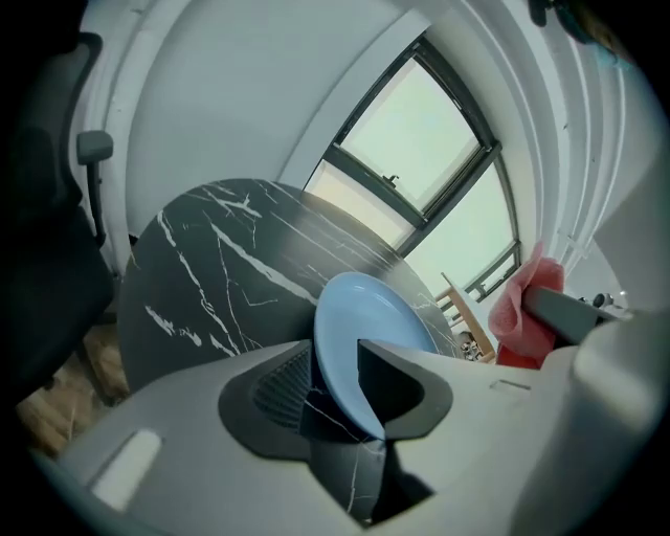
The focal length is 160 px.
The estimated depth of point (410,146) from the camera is 30 inches.
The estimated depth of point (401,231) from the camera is 46 inches.
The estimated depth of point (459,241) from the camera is 50 inches.
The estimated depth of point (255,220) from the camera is 10 inches.
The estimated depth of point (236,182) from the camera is 13 inches.
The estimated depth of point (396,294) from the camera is 11 inches.
